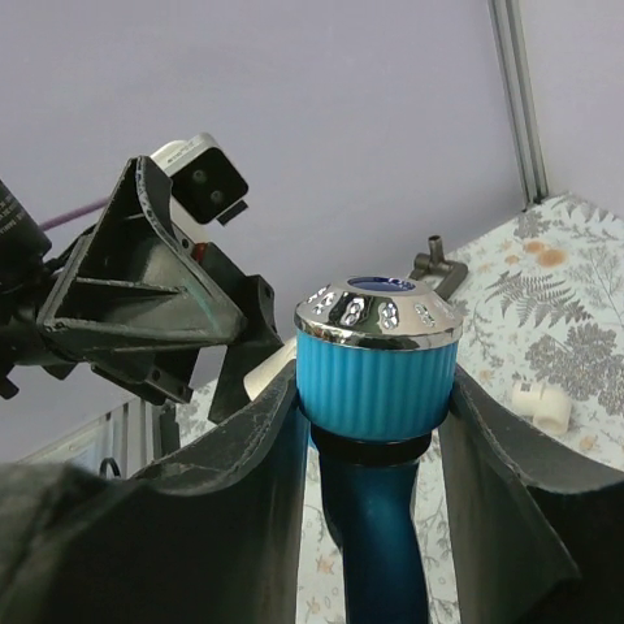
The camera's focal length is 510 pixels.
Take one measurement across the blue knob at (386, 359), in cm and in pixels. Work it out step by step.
True size ≈ 3.5 cm
Edge pixels: (298, 359), (455, 359)
Size in the image = 455 - 298 = 157 px
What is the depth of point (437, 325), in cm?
10.9
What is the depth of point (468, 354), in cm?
64.1
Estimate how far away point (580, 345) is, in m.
0.59
